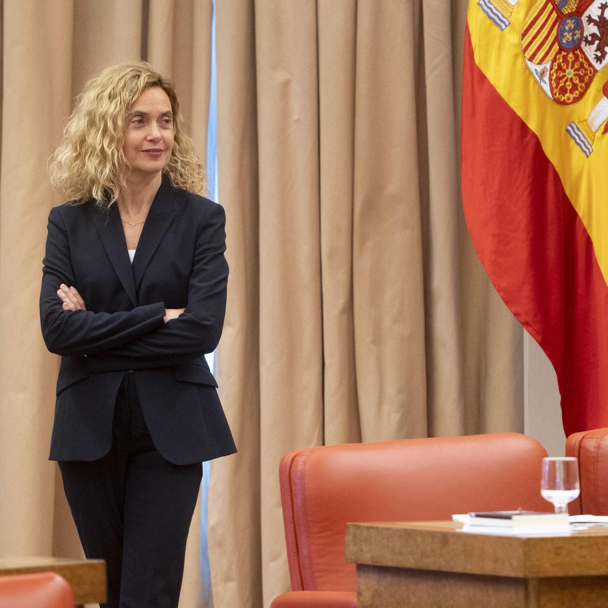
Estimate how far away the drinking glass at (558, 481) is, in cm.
1022.4
